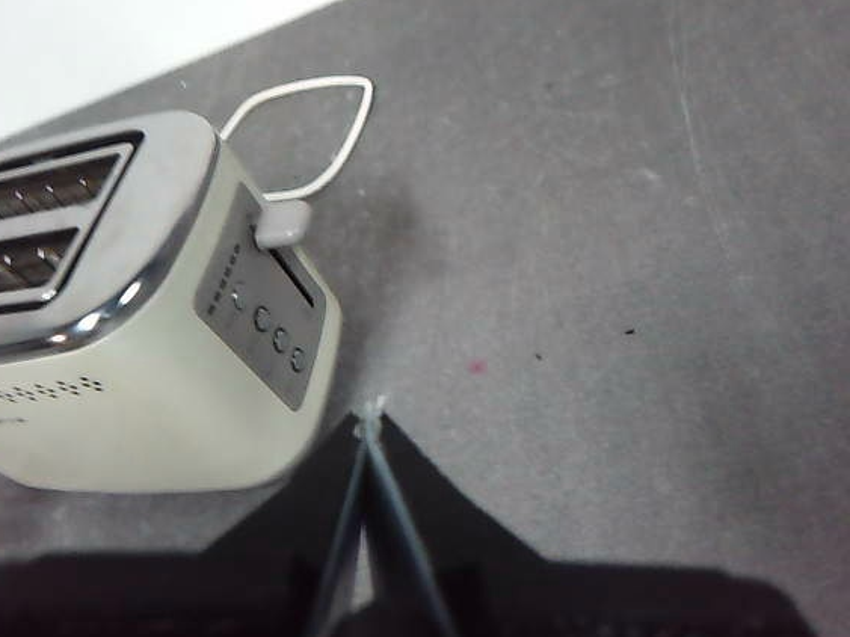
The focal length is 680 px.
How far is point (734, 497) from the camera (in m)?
0.32
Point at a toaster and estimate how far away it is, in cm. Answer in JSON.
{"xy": [97, 332], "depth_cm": 28.5}
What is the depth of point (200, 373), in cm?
31.9
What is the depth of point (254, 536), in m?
0.08
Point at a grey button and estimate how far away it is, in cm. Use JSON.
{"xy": [281, 340], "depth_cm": 36.9}
